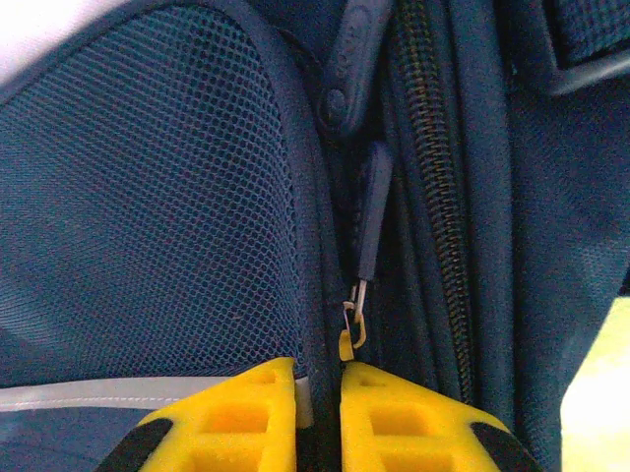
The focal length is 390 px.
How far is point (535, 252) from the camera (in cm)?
8.2
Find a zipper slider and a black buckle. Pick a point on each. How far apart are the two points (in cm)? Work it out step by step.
Zipper slider: at (379, 161), depth ~ 7.6 cm
Black buckle: at (535, 54), depth ~ 6.8 cm
Gap in the image plane ~ 3.2 cm
Depth gap = 7.6 - 6.8 = 0.8 cm
Distance = sqrt(gap in the image plane**2 + depth gap**2) = sqrt(3.2**2 + 0.8**2) = 3.3 cm
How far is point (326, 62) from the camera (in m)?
0.08
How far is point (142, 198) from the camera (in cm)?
9.7
